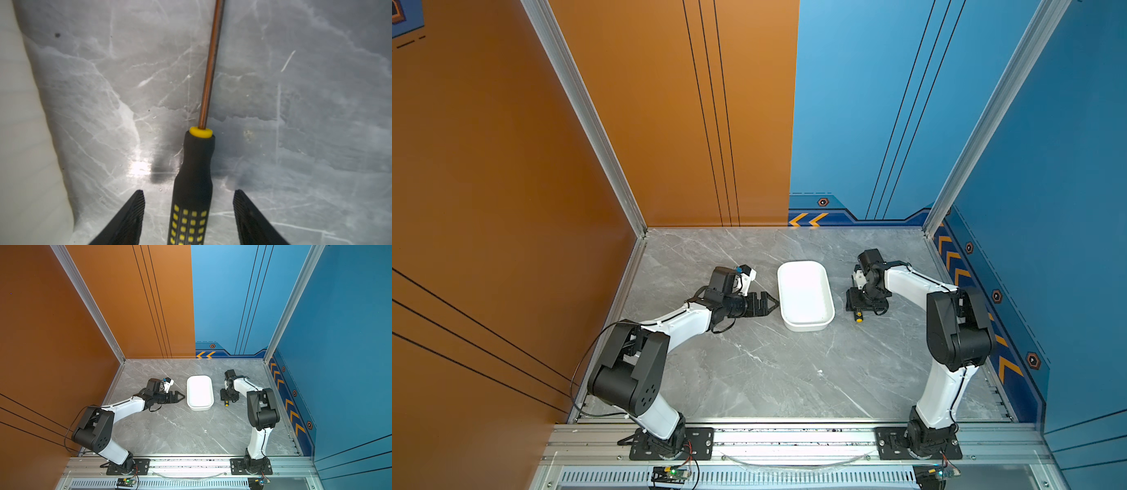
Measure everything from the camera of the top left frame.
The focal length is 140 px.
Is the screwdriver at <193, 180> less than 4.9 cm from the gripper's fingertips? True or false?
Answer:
True
